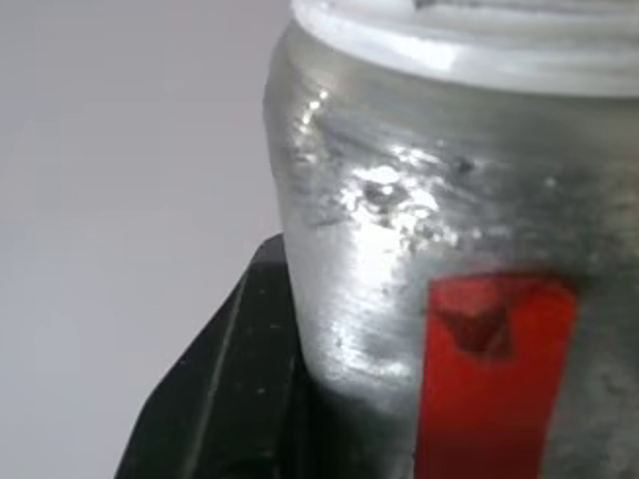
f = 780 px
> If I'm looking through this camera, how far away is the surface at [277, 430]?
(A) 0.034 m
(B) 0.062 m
(B)
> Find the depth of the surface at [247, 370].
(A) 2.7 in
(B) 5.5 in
(A)
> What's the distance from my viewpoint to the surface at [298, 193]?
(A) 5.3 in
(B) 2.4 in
(B)
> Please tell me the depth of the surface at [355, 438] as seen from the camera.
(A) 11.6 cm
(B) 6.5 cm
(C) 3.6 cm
(B)
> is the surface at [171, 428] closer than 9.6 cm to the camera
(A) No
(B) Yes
(B)
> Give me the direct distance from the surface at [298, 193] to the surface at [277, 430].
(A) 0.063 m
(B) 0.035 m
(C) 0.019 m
(C)
